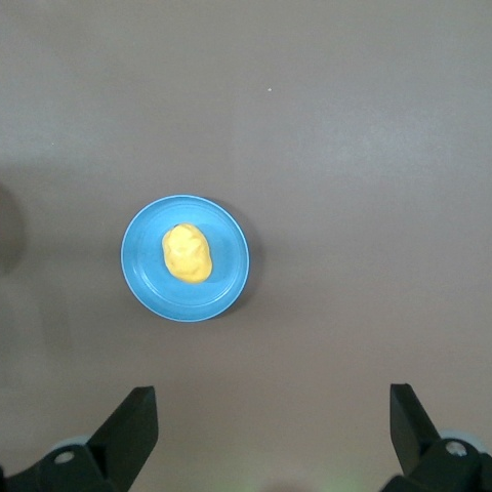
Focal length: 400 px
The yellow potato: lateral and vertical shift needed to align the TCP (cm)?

left 14.7 / up 0.8

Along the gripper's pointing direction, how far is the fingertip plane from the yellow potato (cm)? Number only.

41.3

